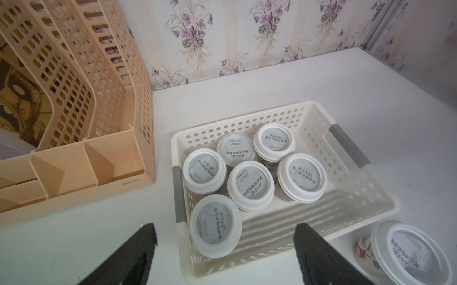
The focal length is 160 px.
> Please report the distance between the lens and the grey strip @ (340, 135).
0.275 meters
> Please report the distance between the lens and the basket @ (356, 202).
0.269 meters
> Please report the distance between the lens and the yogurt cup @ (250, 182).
0.246 meters
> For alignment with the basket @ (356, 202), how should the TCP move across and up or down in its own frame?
0.220 meters to the right; 0.121 meters down
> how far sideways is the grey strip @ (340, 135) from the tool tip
0.198 meters to the right
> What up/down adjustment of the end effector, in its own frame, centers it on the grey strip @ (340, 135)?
0.029 meters down
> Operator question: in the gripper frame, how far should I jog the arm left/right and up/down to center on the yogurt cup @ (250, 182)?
0.037 meters to the right; 0.077 meters down
